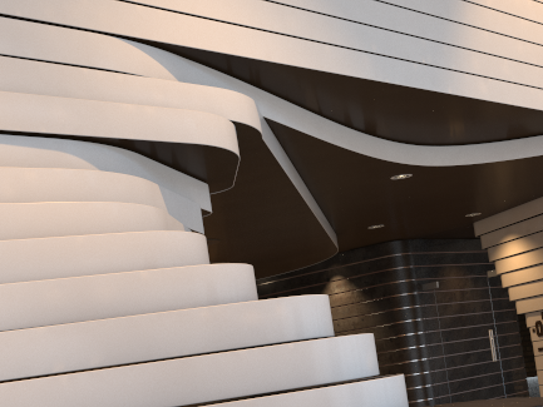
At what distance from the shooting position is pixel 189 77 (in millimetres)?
6054

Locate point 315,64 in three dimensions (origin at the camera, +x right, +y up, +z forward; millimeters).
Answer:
(264, 806, 6653)

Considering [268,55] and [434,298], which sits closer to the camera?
[268,55]

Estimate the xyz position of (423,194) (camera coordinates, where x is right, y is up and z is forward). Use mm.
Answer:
(1511, 87, 11030)

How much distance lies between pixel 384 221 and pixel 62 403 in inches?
356

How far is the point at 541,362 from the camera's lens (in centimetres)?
1309

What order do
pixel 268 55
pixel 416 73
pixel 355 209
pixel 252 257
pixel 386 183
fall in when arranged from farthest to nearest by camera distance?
pixel 252 257 > pixel 355 209 > pixel 386 183 > pixel 416 73 > pixel 268 55

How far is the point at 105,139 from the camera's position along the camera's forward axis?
17.4 feet

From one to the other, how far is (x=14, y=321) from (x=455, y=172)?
6.45m

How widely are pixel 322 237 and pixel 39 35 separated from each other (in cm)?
690

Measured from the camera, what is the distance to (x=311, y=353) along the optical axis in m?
4.10

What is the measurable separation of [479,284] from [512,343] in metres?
0.90

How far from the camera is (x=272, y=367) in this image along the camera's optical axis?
160 inches

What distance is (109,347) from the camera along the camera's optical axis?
400 centimetres

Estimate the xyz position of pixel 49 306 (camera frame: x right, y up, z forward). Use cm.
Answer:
(-81, -38, 411)

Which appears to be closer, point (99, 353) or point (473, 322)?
point (99, 353)

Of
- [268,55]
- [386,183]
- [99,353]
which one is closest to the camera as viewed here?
[99,353]

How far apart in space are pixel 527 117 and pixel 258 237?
3.27 meters

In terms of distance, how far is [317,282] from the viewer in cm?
1558

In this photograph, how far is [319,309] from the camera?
4312 mm

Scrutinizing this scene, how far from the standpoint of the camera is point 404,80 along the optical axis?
7.31 metres

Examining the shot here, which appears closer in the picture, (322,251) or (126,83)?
(126,83)

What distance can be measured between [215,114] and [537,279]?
8.06m
